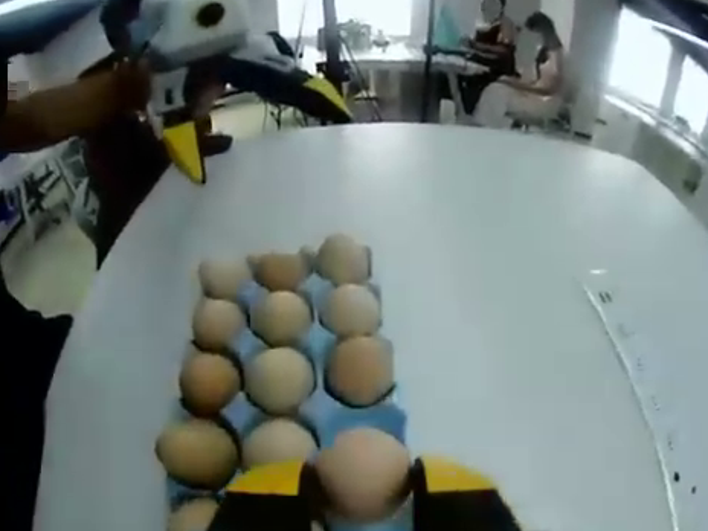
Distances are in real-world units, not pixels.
Pixel 450,287 and pixel 374,333 sit about 11cm from each other.
From where the picture was taken, pixel 279,278 is about 21cm away.
Seen from the camera, pixel 217,528 lies at a depth of 5cm.
Between pixel 582,154 and pixel 135,495, the one lying at greater depth is pixel 582,154.
Seen from the camera, pixel 450,287 lies further off than pixel 217,522 by about 22cm.
